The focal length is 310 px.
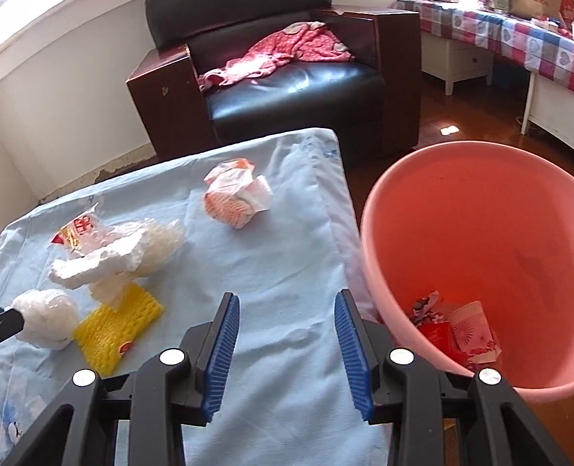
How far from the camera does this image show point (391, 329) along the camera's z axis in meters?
0.149

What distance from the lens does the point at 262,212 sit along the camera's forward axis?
10.95 inches

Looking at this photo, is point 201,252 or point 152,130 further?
point 152,130

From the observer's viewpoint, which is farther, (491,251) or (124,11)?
(124,11)

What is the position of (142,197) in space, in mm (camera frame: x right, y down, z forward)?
(-171, -41, 332)

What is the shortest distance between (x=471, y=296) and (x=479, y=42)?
1.354 meters

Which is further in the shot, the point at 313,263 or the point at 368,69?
the point at 368,69

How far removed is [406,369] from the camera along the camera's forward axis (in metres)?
0.073

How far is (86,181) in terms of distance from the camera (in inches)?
56.72

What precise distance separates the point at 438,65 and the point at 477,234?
1591 millimetres

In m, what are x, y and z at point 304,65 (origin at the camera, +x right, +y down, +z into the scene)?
(0.062, -0.589, 0.957)

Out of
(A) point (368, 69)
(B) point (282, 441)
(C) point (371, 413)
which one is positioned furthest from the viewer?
(A) point (368, 69)

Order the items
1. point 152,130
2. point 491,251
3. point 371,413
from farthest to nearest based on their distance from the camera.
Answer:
1. point 152,130
2. point 491,251
3. point 371,413

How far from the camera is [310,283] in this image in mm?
215

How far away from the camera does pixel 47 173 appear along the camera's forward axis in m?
1.316

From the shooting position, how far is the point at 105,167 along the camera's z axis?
4.759 feet

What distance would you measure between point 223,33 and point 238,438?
4.265ft

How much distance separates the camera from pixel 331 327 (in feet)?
0.596

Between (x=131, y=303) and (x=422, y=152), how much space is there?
0.269 metres

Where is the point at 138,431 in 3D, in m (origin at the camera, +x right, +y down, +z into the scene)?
(-0.032, 0.043, 0.050)

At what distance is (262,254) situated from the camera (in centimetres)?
24.6

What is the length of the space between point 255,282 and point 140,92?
69.4 centimetres

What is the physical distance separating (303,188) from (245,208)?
0.193 ft
